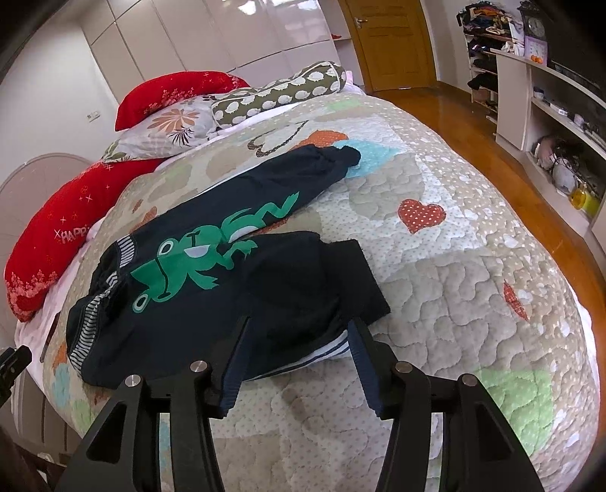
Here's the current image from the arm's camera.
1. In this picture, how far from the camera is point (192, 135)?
~60.5 cm
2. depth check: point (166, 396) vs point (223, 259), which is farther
point (223, 259)
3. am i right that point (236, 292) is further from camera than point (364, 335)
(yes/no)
yes
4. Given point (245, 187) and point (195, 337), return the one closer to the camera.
point (195, 337)
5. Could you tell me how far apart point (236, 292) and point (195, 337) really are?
~5.5 cm
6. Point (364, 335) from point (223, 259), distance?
~15.0 cm
